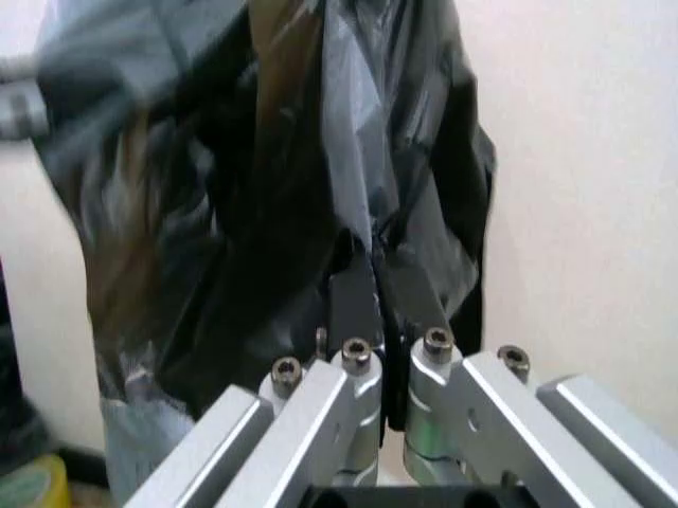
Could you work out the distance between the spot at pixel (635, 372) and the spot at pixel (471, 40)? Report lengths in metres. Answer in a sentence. The direct distance between the spot at pixel (635, 372) and the spot at pixel (471, 40) works out to 0.330 meters.
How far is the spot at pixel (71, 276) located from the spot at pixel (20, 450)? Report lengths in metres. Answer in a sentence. The real-world distance between the spot at pixel (71, 276) and the spot at pixel (20, 450) is approximately 0.282 meters.
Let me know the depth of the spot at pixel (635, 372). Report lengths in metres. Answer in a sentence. Looking through the camera, the spot at pixel (635, 372) is about 0.382 meters away.
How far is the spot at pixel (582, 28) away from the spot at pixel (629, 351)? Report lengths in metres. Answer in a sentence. The spot at pixel (582, 28) and the spot at pixel (629, 351) sit about 0.267 meters from each other.
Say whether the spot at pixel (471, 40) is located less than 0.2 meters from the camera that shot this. no
